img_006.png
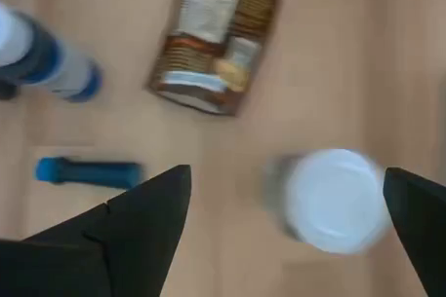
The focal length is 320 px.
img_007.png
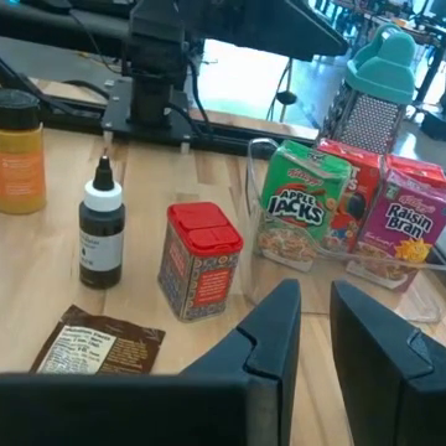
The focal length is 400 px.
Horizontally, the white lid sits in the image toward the left.
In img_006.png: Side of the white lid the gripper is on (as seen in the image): left
